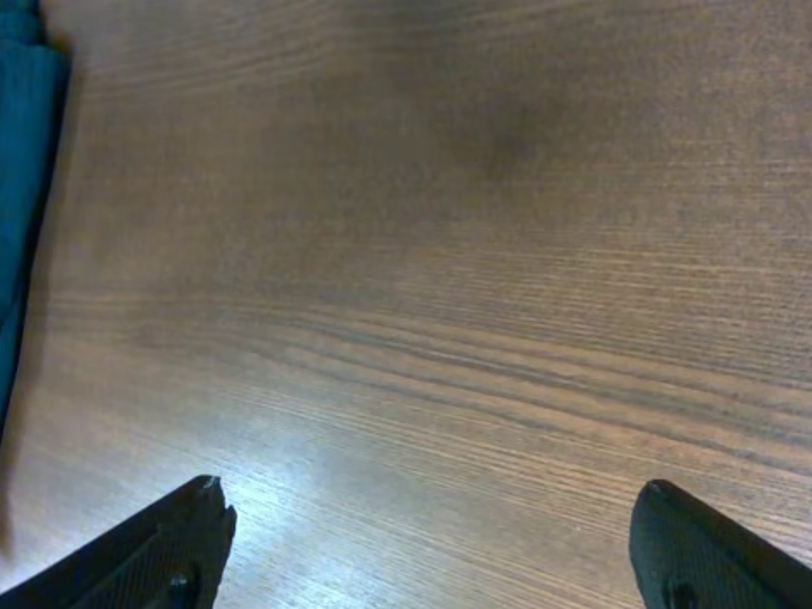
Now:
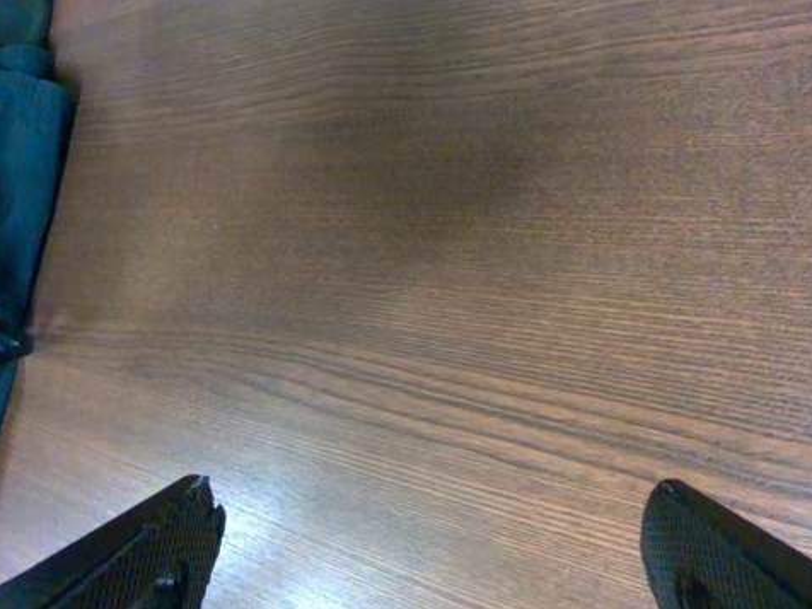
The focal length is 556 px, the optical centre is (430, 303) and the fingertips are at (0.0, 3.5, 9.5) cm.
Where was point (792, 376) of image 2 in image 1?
out of view
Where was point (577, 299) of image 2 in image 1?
[587, 252]
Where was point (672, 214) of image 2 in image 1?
[686, 159]
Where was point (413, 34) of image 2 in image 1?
out of view
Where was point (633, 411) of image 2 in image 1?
[646, 366]
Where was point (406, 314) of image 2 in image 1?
[411, 274]
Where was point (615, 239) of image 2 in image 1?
[626, 188]
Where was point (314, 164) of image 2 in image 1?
[314, 124]
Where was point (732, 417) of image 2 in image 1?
[750, 368]
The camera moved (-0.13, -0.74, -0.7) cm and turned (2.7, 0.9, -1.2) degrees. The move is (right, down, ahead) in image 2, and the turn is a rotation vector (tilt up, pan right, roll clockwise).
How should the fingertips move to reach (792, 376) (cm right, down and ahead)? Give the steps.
Match in image 1: out of view, so can't triangulate
Depth by eye ≈ 19.8 cm
Right of the camera ≈ 13.1 cm
Down from the camera ≈ 2.6 cm
Offset = (right, down, depth) - fingertips = (13.1, 2.6, 19.8) - (0.0, 3.5, 9.5) = (13.1, -0.9, 10.3) cm
Would closing now pinch that exact spot? no
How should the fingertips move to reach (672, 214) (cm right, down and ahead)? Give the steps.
Match in image 1: (686, 159)
Lens distortion: small
Corrected for the turn = (686, 159) rotated by (-2.7, -0.9, 1.2) degrees = (675, 193)
Disparity in y = 193 - 214 = -21 px
Pixels from centre = 193 - 303 = -110 px
Depth = (focal length × move down - pixels from centre × move ahead) / disparity = (556 × (-0.74) - (-110) × (-0.7)) / (-21) = (-411.44 - 77) / (-21) = -488.44 / (-21) = 23.3 cm
Right of the camera = (x - centre x) × depth / focal length = (672 - 430) × 23.3 / 556 = 10.1 cm
Down from the camera = (y - centre y) × depth / focal length = (214 - 303) × 23.3 / 556 = -3.7 cm
Offset = (right, down, depth) - fingertips = (10.1, -3.7, 23.3) - (0.0, 3.5, 9.5) = (10.1, -7.2, 13.8) cm
Would closing now pinch that exact spot? no
